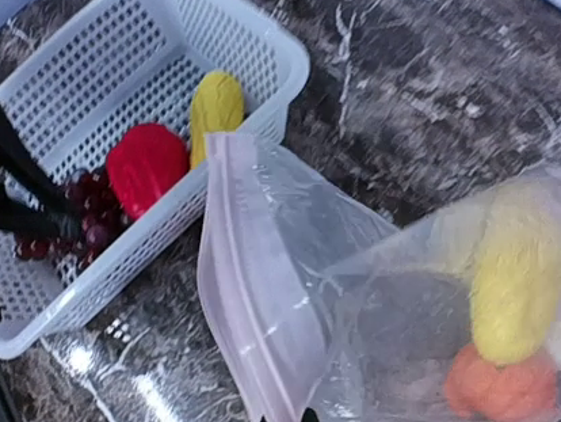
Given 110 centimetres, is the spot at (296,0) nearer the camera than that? yes
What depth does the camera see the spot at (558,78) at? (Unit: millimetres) 384 millimetres
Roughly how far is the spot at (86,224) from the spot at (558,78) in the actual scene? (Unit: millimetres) 463 millimetres
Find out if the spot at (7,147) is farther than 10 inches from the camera no
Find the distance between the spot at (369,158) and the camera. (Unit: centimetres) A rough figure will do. 40 centimetres
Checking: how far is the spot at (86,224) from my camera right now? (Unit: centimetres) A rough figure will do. 38 centimetres
